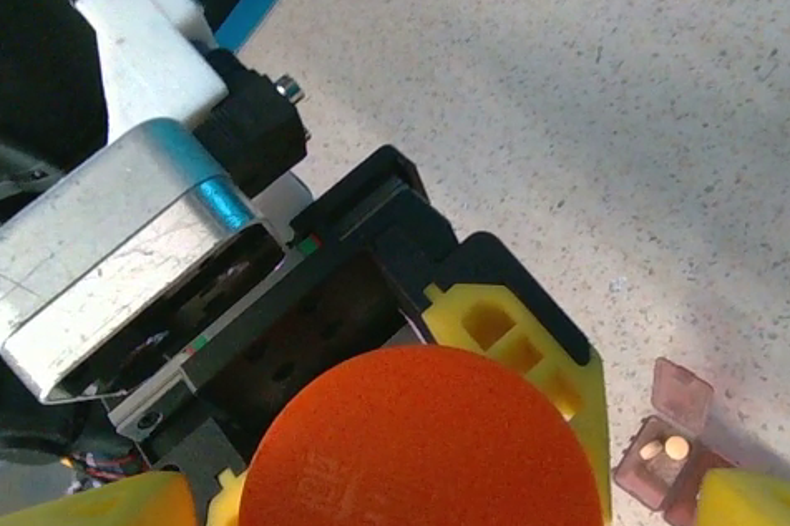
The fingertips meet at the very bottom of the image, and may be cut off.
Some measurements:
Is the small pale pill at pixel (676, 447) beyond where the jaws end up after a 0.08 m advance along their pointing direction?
yes

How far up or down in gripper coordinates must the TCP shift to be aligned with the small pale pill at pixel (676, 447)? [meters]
0.139 m down

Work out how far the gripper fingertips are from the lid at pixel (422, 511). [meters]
approximately 0.010 m

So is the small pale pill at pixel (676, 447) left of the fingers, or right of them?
right

